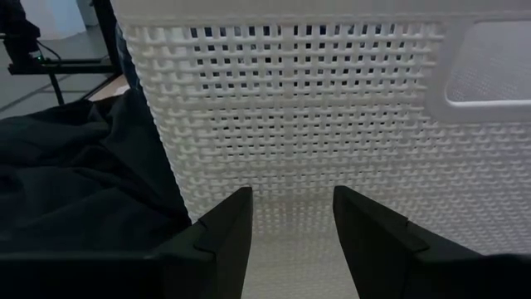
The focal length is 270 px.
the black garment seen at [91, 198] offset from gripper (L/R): 13 cm left
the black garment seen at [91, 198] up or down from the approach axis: down
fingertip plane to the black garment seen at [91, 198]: 7 cm
